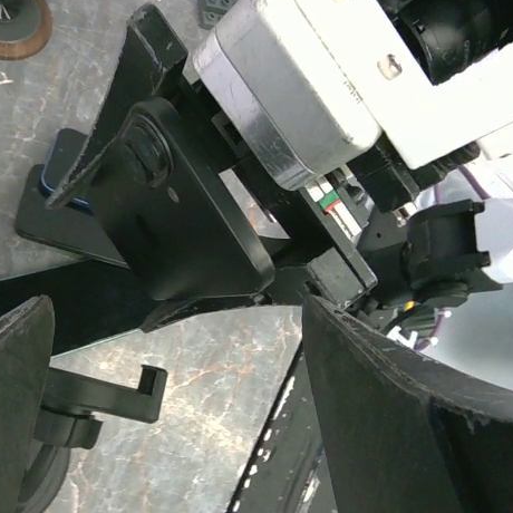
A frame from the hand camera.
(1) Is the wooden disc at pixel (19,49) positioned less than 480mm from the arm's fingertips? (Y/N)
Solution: Y
